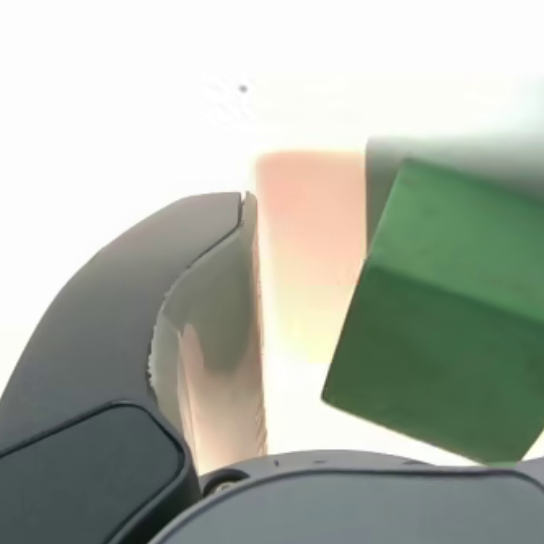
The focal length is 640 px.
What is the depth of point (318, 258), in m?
0.154
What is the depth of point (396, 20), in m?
0.116
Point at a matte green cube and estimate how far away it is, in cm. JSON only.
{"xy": [474, 324], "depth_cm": 10.4}
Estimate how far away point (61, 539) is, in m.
0.062
